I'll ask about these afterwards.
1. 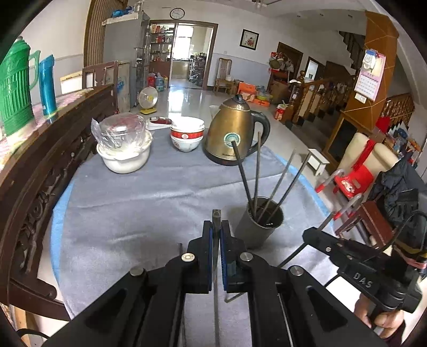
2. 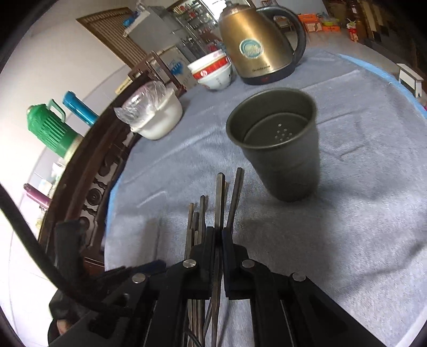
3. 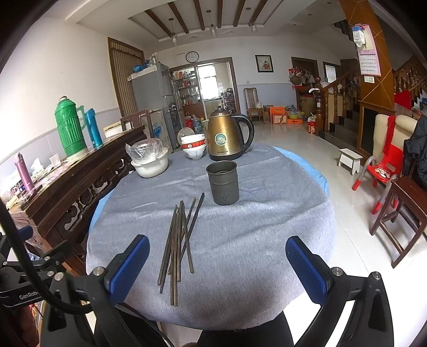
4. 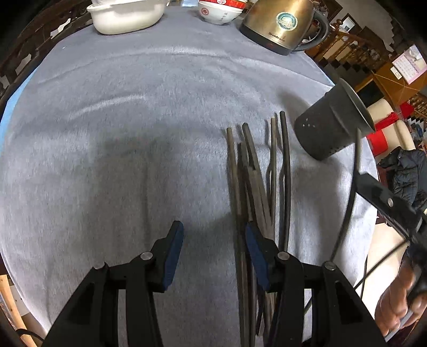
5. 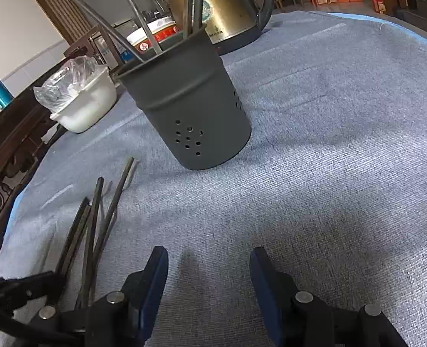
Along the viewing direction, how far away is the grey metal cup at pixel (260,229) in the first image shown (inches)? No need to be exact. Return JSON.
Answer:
{"answer_in": 11}
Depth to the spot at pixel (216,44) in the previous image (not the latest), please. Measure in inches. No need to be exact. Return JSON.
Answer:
{"answer_in": 9}
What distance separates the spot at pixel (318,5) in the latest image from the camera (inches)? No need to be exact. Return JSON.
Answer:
{"answer_in": 110}
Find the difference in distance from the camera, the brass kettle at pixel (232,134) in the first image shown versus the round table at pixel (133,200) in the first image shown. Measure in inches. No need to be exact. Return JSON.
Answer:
{"answer_in": 4}
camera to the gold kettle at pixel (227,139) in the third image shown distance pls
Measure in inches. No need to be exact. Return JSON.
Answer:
{"answer_in": 26}
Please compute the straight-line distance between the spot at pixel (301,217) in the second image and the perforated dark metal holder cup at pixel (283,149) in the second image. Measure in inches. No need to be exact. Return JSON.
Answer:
{"answer_in": 4}
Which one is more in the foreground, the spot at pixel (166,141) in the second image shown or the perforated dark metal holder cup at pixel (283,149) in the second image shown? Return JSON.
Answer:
{"answer": "perforated dark metal holder cup at pixel (283,149) in the second image shown"}
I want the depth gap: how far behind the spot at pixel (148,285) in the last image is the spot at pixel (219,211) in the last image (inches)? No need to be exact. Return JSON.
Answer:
{"answer_in": 3}
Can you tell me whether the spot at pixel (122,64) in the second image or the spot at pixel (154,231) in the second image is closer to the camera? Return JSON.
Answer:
{"answer": "spot at pixel (154,231) in the second image"}
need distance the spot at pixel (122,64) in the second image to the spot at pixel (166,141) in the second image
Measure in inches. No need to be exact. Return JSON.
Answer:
{"answer_in": 92}
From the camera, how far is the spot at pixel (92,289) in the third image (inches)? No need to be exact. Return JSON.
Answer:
{"answer_in": 2}
